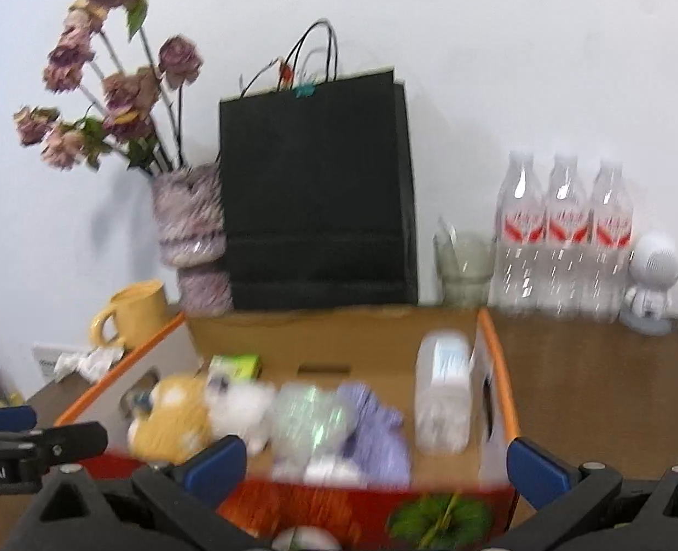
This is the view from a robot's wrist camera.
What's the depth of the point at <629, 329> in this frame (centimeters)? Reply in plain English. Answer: 44.8 cm, roughly.
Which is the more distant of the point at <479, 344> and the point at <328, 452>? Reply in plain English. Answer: It would be the point at <479, 344>.
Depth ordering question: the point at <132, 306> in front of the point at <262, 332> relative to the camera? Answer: No.
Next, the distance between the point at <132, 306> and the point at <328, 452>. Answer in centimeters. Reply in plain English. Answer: Around 42.1 cm, point to point.
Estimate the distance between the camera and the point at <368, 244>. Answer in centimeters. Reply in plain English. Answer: 49.4 cm.
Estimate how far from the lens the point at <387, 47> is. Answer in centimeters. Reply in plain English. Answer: The camera is 51.9 cm from the point at <387, 47>.
